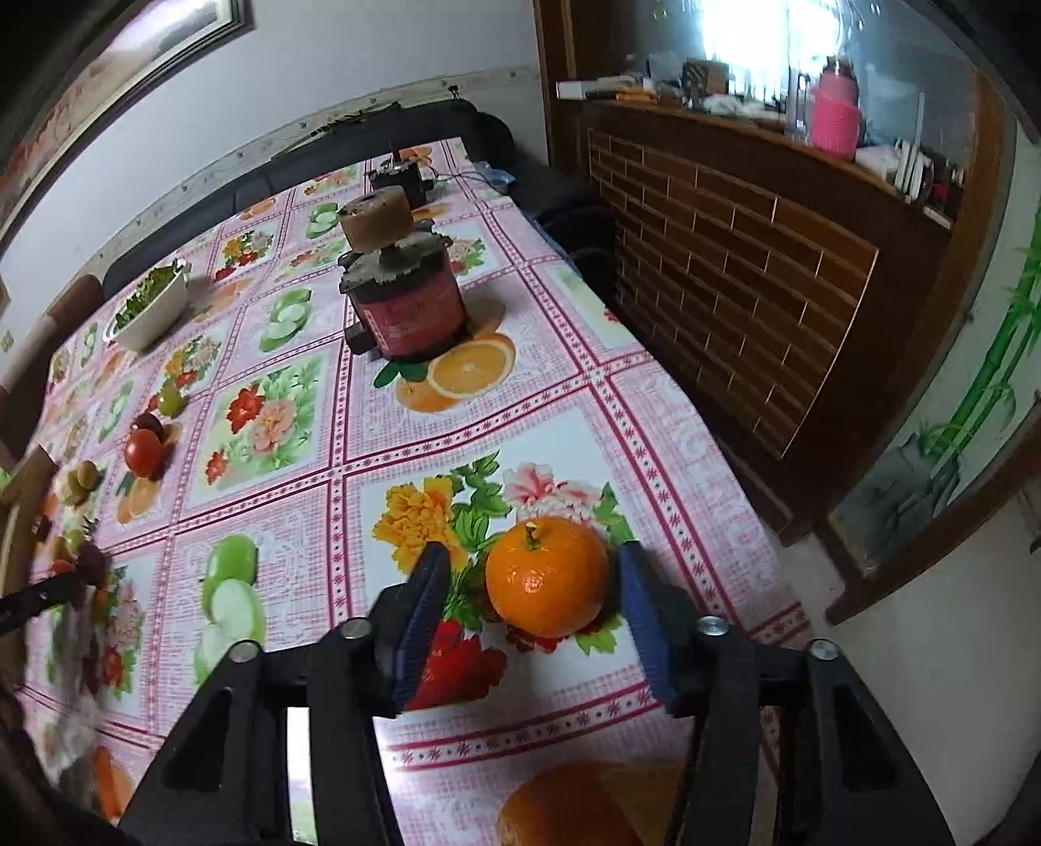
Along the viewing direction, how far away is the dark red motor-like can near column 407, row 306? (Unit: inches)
7.2 inches
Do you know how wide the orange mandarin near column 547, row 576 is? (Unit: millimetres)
37 millimetres
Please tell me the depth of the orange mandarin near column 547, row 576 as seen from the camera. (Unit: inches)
4.1 inches
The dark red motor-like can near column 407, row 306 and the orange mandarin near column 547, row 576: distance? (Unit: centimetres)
14.5 centimetres
